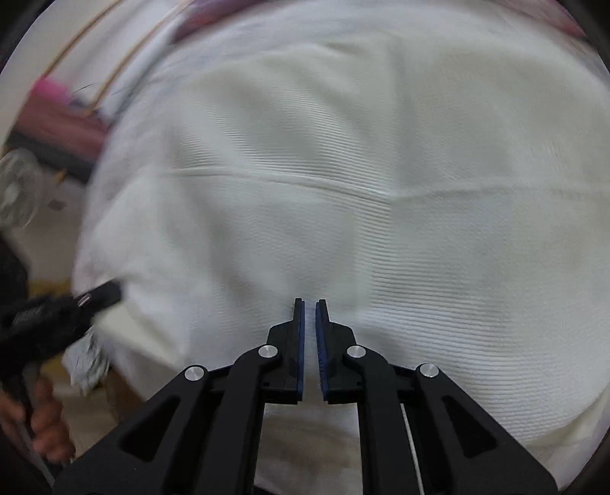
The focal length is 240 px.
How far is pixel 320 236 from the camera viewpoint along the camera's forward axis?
0.14m

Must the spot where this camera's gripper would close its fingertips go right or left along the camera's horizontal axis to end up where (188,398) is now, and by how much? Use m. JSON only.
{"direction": "left", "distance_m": 0.037}

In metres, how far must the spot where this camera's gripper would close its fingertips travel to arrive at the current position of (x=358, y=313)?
0.03

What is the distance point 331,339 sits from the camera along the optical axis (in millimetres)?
92

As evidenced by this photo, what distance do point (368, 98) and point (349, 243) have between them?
0.12 metres

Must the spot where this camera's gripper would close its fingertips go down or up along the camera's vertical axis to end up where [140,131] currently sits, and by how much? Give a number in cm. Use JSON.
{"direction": "up", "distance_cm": 29.2}

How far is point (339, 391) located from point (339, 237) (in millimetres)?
94

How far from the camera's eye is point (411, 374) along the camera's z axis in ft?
0.23

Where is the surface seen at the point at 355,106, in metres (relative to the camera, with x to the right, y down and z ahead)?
(0.041, -0.113, 0.160)

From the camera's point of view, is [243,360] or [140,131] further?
[140,131]

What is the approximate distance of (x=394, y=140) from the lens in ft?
0.47

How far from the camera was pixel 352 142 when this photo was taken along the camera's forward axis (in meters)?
0.15

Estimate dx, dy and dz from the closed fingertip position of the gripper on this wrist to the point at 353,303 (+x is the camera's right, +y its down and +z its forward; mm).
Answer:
(28, -4, 5)

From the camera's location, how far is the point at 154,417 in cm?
4.6

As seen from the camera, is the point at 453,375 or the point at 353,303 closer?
the point at 453,375

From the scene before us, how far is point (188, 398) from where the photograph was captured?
0.06 meters

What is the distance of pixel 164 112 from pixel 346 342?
487 millimetres

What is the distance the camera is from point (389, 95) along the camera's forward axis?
0.498 ft

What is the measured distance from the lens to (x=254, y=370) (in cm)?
7.0

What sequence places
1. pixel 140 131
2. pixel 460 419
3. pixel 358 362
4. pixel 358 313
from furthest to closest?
pixel 140 131, pixel 358 313, pixel 358 362, pixel 460 419

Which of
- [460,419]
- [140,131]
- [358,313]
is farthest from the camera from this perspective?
[140,131]

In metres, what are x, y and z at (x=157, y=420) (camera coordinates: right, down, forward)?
(-0.045, 0.053, 0.046)

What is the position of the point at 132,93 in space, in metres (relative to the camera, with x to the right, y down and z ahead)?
(-0.619, -0.558, 0.531)

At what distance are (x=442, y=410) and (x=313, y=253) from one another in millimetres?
112

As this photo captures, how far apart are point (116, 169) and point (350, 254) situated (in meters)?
0.55

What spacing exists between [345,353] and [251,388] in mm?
36

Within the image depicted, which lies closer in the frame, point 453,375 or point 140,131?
point 453,375
